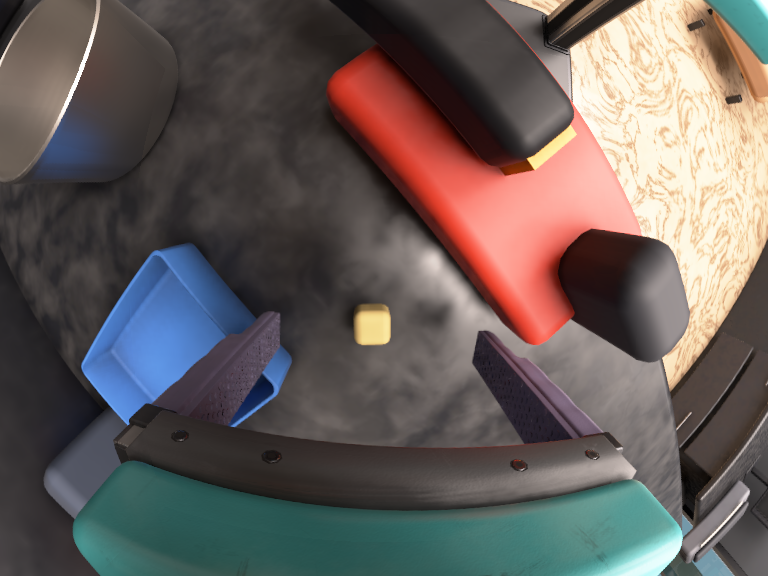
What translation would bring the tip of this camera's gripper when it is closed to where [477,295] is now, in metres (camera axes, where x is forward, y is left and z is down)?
(0.043, -0.077, -0.027)

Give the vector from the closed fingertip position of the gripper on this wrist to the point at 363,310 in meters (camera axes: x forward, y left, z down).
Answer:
(0.019, 0.011, -0.018)

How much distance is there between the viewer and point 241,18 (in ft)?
0.60

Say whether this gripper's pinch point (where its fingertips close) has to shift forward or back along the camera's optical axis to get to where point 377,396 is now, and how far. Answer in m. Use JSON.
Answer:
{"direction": "forward", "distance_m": 0.059}

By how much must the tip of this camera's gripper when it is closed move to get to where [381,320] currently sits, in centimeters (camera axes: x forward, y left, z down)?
(1.5, -0.2, -1.1)

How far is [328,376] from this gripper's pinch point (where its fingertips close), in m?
0.08

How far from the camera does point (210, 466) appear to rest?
5.5cm

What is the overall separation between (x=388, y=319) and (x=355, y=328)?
2.4 cm

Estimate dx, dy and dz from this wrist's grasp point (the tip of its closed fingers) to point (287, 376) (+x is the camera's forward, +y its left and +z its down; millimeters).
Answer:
(50, 77, 41)

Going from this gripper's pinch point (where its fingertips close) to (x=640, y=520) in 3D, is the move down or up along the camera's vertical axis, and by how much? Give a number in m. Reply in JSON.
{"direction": "down", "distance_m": 0.017}

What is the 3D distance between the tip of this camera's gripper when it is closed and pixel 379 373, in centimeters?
6.5

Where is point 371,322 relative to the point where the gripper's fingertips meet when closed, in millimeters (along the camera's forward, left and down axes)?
(15, 5, -10)

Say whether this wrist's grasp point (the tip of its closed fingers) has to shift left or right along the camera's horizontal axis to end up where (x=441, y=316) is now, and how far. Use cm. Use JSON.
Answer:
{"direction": "right", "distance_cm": 4.8}

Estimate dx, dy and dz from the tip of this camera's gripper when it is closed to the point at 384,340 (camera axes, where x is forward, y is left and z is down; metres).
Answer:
(0.020, -0.004, 0.003)

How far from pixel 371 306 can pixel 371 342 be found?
26 mm

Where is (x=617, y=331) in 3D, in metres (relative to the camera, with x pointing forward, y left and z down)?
(0.144, -0.127, 0.024)

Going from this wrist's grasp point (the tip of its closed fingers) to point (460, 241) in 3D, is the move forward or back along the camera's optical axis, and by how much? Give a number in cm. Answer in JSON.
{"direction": "back", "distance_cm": 2.6}

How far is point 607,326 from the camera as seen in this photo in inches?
6.02

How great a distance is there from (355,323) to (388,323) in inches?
0.90

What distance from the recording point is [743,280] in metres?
1.35
